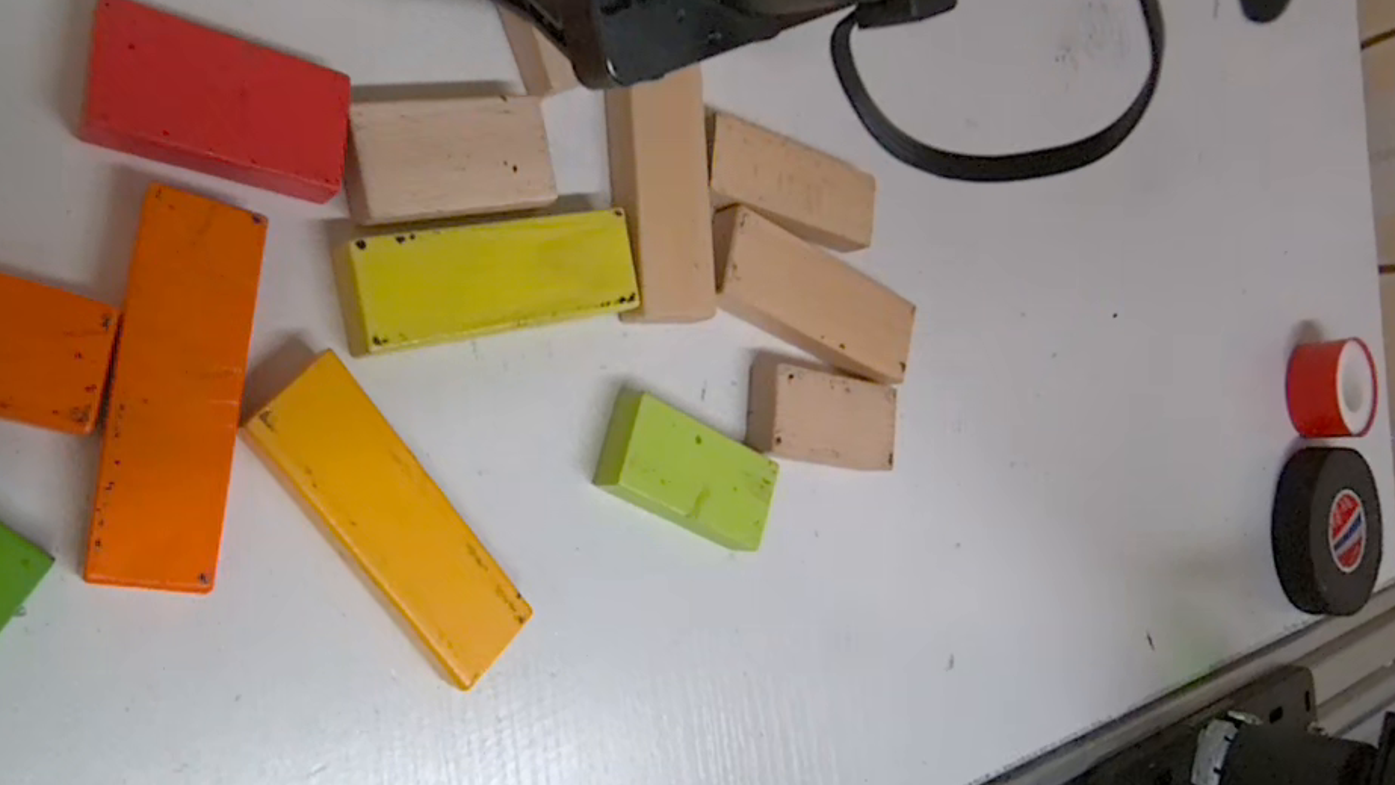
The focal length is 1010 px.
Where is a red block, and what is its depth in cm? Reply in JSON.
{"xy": [204, 102], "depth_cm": 24.2}
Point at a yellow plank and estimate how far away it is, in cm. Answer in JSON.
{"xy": [315, 436], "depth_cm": 25.4}
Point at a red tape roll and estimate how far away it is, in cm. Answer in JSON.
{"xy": [1333, 372], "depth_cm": 53.8}
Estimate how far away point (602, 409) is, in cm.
31.7
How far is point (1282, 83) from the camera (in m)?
0.556
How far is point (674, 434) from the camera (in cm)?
31.5
